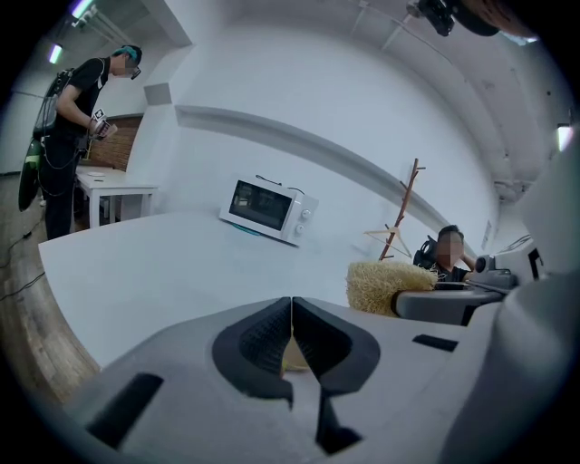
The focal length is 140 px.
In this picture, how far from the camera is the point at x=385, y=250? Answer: Its depth is about 99.1cm.
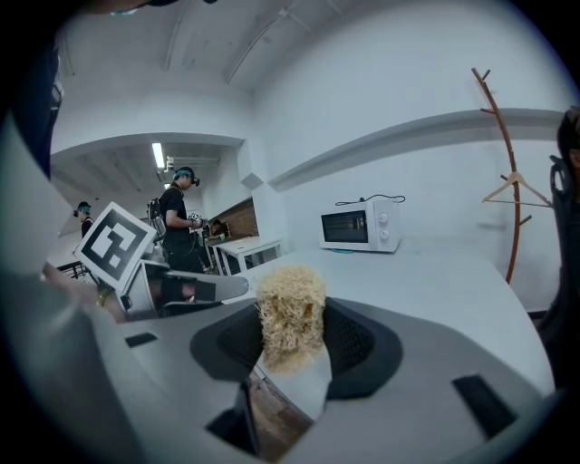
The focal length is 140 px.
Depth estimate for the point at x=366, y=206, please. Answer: Approximately 58.4cm.
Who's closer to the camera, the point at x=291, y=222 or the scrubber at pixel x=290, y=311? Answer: The scrubber at pixel x=290, y=311 is nearer the lens.
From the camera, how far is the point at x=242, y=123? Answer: The point at x=242, y=123 sits about 154.7cm away.
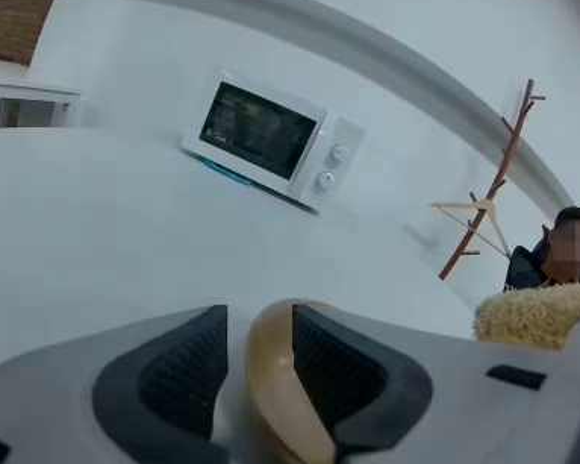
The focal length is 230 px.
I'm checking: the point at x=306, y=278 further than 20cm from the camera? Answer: yep
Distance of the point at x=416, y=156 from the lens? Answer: Somewhere near 101.5cm.
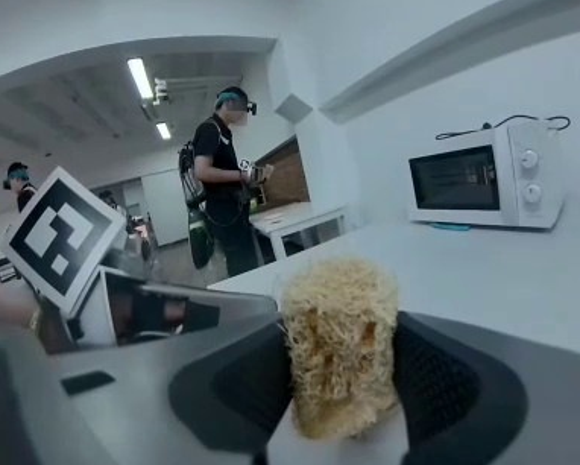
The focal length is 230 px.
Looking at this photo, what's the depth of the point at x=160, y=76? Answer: I'd say 312.7cm.
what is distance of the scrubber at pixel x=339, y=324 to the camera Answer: About 9.5cm from the camera.
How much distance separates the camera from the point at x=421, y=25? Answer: About 63.3cm.
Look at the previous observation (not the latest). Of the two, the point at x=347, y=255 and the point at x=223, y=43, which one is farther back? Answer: The point at x=223, y=43, by depth.
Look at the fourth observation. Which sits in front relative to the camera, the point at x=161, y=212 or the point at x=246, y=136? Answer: It looks like the point at x=246, y=136 is nearer.
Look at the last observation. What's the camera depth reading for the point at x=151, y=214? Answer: Its depth is about 548.1cm.
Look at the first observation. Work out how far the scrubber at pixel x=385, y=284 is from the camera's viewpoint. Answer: The scrubber at pixel x=385, y=284 sits about 11.5cm away.
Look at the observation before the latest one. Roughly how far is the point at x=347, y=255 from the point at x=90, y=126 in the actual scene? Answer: Close to 150.8cm.
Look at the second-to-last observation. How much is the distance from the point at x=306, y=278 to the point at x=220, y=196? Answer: About 22.5cm apart.
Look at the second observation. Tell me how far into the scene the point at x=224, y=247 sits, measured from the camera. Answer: That's 154.0cm.
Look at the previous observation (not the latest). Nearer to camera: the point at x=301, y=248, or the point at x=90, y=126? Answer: The point at x=301, y=248 is closer.
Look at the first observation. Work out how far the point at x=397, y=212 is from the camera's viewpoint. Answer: Looks like 114.0cm.
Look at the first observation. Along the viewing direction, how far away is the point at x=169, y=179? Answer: Its depth is about 101.7cm.
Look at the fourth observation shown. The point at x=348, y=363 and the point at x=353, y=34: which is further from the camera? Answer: My answer is the point at x=353, y=34.
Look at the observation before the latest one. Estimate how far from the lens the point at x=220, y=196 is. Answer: Approximately 41.0cm.
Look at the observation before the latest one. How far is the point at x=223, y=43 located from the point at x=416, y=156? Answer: Straight line: 108.6cm.
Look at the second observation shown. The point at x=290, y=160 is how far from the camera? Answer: 136.4cm or so.
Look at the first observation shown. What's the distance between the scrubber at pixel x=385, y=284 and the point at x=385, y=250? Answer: About 112.1cm, straight-line.
